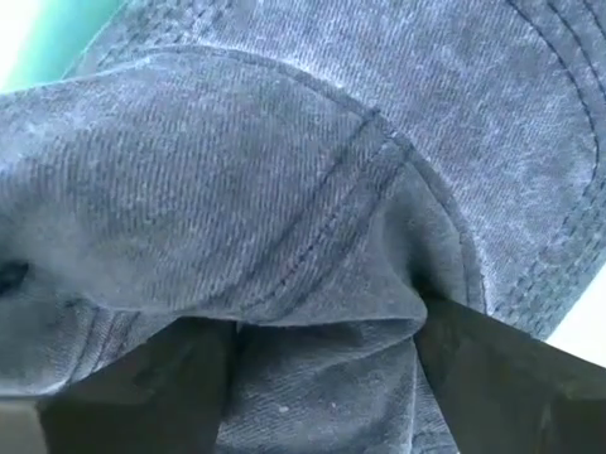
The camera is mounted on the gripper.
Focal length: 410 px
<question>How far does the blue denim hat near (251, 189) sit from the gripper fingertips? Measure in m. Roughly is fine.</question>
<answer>0.04 m.</answer>
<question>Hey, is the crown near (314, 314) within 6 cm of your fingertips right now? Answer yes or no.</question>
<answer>Yes.</answer>
